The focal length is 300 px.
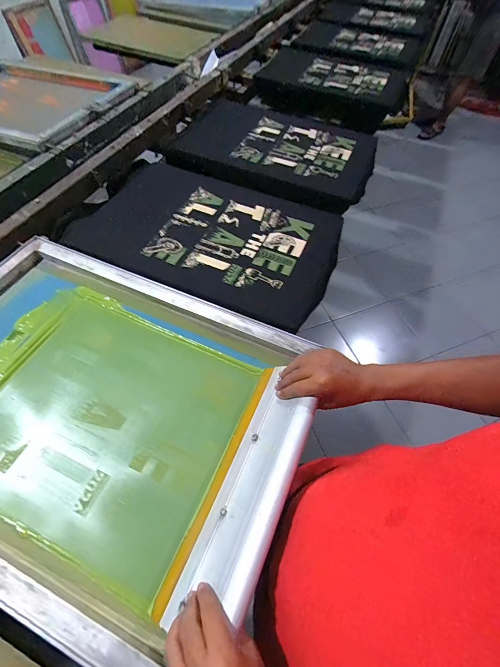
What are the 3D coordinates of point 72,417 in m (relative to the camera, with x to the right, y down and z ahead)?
(-0.300, 0.141, 0.514)

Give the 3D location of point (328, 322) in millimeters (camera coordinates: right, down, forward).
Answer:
(471, -65, 1831)

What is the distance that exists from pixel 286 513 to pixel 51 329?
545mm

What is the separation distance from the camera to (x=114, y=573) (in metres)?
0.40

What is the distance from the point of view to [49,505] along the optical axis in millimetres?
446

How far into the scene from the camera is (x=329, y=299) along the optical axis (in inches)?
74.34

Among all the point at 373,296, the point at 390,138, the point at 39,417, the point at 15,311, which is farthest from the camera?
the point at 390,138

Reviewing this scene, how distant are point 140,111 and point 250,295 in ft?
3.00

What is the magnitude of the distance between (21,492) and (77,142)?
3.084 feet

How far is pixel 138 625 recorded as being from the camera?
0.38 meters

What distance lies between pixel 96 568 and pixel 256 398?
312 millimetres

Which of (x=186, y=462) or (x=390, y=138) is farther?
(x=390, y=138)

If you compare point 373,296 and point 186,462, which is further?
point 373,296

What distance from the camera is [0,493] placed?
1.478ft

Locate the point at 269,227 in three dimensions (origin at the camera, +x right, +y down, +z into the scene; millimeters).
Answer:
(51, -279, 802)

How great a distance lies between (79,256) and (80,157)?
0.46 metres

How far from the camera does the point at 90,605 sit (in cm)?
39.0

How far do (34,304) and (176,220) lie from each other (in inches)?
15.09

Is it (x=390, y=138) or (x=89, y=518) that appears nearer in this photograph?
(x=89, y=518)

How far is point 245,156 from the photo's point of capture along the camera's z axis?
3.256ft

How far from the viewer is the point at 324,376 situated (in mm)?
408

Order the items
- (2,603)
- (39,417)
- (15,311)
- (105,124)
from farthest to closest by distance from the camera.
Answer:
(105,124)
(15,311)
(39,417)
(2,603)

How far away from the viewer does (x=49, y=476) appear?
1.528 feet
